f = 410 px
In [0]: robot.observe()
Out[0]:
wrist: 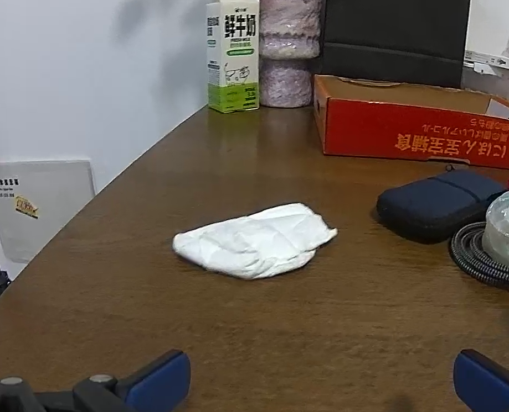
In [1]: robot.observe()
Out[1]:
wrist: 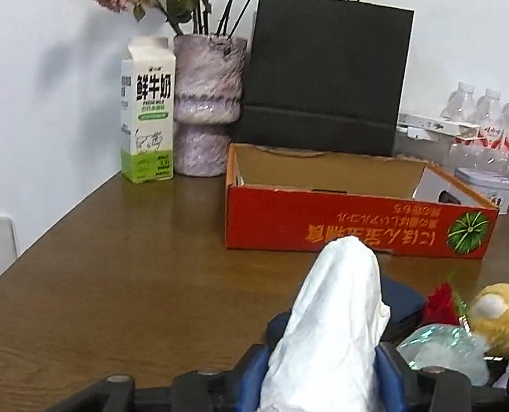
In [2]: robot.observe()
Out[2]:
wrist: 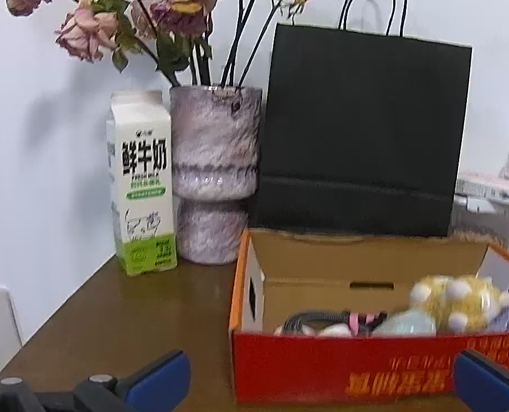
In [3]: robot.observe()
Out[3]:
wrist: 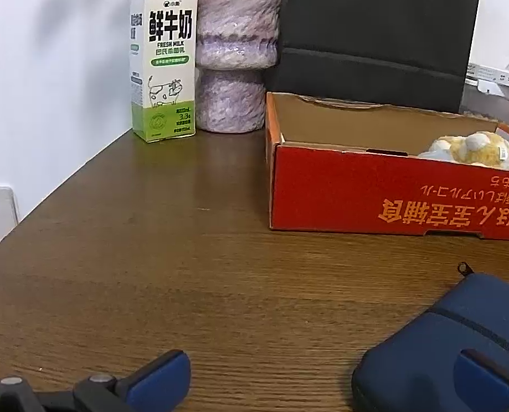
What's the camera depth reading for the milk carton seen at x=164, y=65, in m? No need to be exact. 0.51
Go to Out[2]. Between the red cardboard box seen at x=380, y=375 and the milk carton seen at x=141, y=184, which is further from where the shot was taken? milk carton
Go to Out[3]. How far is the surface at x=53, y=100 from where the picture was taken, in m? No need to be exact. 0.71
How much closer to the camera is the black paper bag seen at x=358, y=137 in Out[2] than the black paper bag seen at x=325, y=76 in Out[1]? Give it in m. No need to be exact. 0.14
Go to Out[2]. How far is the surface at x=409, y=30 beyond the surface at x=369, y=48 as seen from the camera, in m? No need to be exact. 0.08
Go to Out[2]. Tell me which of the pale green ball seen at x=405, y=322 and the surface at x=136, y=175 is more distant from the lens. surface at x=136, y=175
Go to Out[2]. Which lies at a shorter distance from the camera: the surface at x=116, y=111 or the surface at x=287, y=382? surface at x=287, y=382
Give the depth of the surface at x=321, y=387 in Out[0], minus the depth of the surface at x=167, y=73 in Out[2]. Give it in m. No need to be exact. -0.33
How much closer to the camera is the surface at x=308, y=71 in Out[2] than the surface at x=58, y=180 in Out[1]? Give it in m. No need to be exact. 0.36
